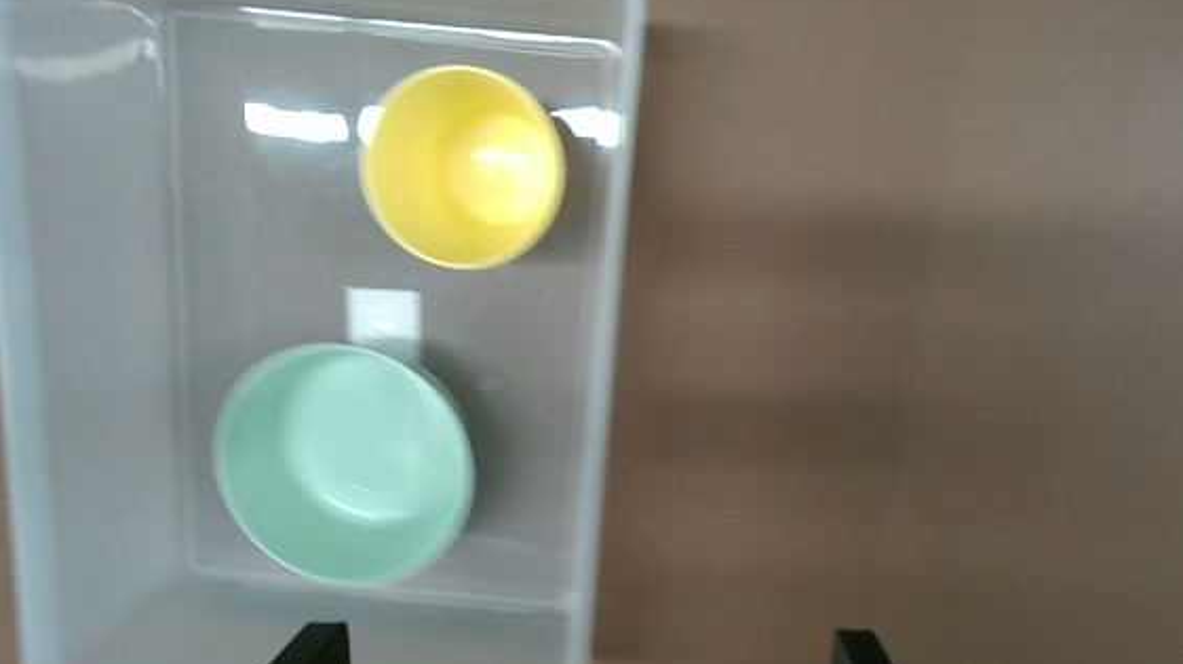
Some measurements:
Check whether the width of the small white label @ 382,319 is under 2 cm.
no

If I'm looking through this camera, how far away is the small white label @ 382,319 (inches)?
16.5 in from the camera.

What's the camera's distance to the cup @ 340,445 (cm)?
Close to 43.1 cm.

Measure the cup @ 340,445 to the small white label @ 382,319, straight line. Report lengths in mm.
About 72 mm.

